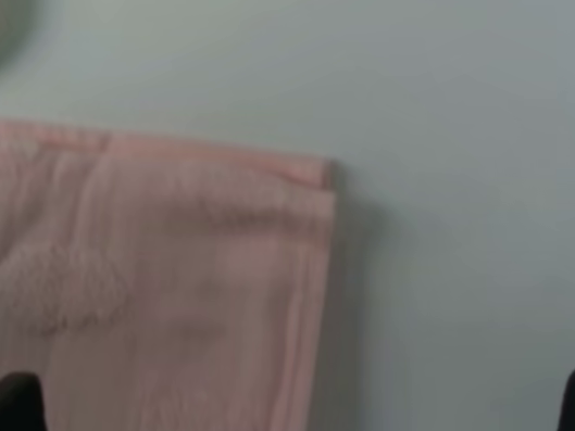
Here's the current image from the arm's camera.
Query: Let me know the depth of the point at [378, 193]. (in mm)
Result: About 231 mm
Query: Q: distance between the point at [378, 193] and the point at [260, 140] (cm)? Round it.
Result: About 5 cm
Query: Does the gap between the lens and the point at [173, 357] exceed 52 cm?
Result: No
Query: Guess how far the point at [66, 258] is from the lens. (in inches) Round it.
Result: About 9 in
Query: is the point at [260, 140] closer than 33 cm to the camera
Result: Yes
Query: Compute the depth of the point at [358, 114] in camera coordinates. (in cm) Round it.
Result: About 23 cm
